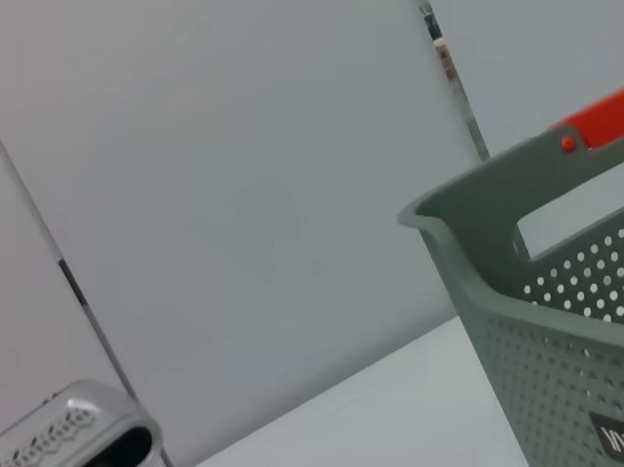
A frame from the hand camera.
**Question:** Guess how far the surface at x=45, y=254 is from the lens. Measure in cm. Reply in plain English.
**Answer:** It's 84.4 cm away.

**Question:** If I'm looking through this camera, how far away is the surface at x=387, y=463? Measure in cm. Reply in plain English.
**Answer:** Maybe 68.8 cm.

**Question:** Who's farther from the camera here, the surface at x=37, y=185 or the surface at x=623, y=212? Reply in plain English.
**Answer:** That would be the surface at x=37, y=185.

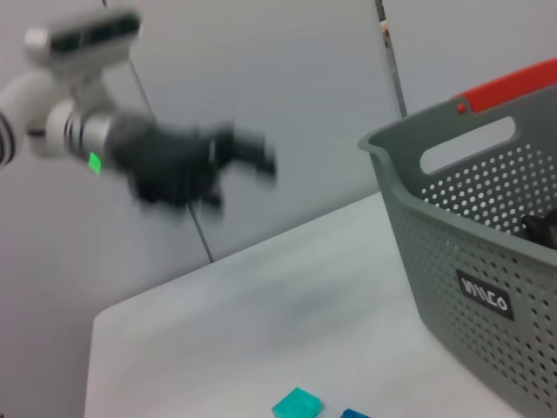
**Question:** Guess how far the cyan block at x=296, y=403 is from the lens. Measure in cm. Reply in plain English.
**Answer:** It's 46.0 cm away.

**Question:** If I'm looking through this camera, how far away is the bin at x=470, y=260? Measure in cm. Reply in plain English.
**Answer:** Maybe 35.4 cm.

**Question:** Who's farther from the camera here, the surface at x=195, y=67 or the surface at x=247, y=400? Reply in plain English.
**Answer:** That would be the surface at x=195, y=67.

